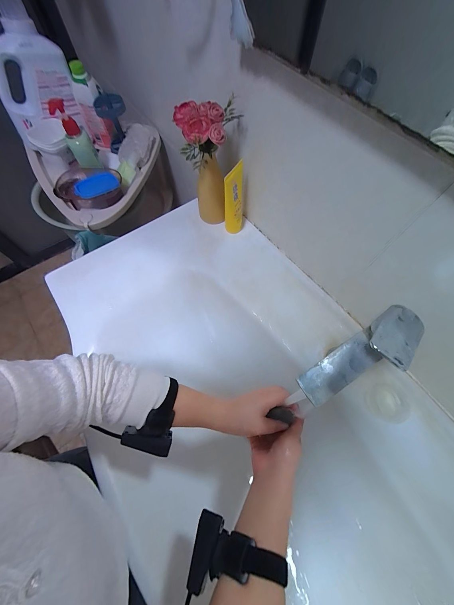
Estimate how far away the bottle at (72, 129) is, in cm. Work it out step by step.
Edges: (54, 98), (94, 169)
Actual size ≈ 19.4 cm
Size in pixels = sqrt((94 - 54)^2 + (169 - 98)^2) = 81 px
Focal length ≈ 240 px
Depth = focal length * actual size / size in pixels = 240 * 19.4 / 81 = 57.5 cm
